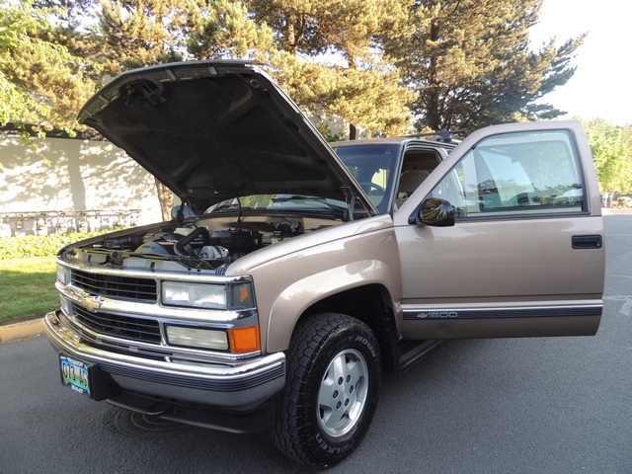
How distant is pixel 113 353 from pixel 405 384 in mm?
2287

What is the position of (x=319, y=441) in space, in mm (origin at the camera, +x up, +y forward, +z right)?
(-1111, 2400, 19)

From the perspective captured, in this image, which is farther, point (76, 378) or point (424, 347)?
point (424, 347)

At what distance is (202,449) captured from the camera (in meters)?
2.76

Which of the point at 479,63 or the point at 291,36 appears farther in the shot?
the point at 479,63

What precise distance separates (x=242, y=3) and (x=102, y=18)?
3.57 meters

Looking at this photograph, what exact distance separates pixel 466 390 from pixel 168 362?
242cm

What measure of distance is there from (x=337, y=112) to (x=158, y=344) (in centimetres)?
1088

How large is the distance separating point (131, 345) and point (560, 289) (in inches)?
110

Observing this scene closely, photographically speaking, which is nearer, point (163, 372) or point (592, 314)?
point (163, 372)

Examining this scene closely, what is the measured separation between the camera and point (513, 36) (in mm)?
20891

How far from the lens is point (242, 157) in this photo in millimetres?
3400

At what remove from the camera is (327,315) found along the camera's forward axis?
2.60m

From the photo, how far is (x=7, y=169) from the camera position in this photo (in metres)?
12.8

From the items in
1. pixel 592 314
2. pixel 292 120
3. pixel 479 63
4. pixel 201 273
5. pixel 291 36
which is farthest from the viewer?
pixel 479 63

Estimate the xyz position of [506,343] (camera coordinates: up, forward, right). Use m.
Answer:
(-1.10, 4.59, 1.97)

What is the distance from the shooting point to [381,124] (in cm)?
1423

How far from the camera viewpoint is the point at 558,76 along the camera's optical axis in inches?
876

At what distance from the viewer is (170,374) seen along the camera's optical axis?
213 cm

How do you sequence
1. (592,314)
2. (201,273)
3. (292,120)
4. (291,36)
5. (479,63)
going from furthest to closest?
(479,63) > (291,36) > (592,314) > (292,120) > (201,273)

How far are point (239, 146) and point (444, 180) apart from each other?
61.0 inches

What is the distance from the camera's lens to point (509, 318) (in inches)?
124

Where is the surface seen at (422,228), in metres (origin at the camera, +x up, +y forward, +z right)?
(0.06, 3.05, 0.73)
